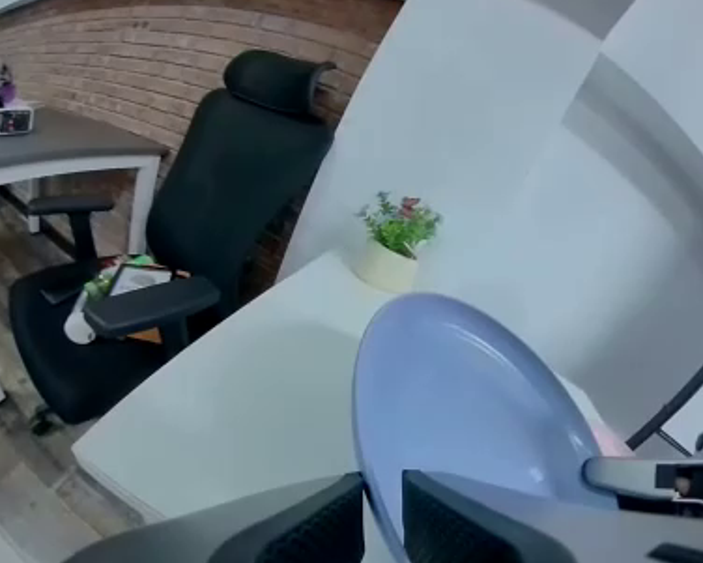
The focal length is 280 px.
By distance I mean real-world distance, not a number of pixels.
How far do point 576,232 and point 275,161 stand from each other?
2.711ft

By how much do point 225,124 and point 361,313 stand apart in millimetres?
672

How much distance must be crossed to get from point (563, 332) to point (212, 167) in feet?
3.772

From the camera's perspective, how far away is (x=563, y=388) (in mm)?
194

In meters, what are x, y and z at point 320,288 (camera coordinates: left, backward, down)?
(0.048, -0.445, 0.011)

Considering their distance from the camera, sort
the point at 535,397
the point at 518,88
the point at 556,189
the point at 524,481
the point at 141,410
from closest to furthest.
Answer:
the point at 524,481, the point at 141,410, the point at 535,397, the point at 518,88, the point at 556,189

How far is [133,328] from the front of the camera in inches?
14.37

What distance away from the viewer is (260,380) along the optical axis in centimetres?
23.7

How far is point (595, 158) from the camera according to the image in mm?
613

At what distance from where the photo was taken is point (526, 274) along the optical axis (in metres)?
0.750

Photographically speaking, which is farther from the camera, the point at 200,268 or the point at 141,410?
the point at 200,268

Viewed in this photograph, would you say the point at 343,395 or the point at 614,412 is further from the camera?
the point at 614,412

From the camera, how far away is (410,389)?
0.147 m

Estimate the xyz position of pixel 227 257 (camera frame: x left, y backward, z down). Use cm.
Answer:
(30.7, -68.8, -6.6)

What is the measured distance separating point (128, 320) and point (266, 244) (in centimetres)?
61.1

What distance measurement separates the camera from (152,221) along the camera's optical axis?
805mm

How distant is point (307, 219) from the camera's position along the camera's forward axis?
0.694 m

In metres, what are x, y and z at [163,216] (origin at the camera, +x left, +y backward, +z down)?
(0.554, -0.779, -0.209)

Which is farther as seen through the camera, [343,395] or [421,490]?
[343,395]

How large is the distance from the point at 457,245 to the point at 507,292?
0.307m

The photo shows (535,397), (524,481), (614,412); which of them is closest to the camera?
(524,481)

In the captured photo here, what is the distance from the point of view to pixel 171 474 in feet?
0.461

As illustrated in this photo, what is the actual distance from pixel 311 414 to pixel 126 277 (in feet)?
2.105
